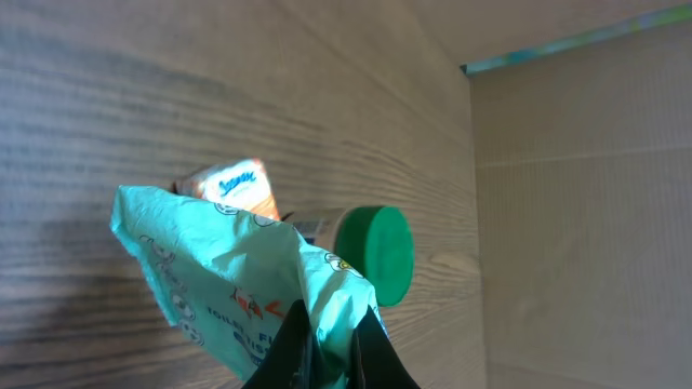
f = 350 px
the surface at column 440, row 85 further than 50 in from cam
Nope.

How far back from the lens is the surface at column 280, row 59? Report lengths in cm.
That's 28.6 cm.

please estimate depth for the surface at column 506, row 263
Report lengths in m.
0.652 m.

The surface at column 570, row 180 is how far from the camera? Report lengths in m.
The depth is 0.610 m.

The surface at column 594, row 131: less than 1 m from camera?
Yep.

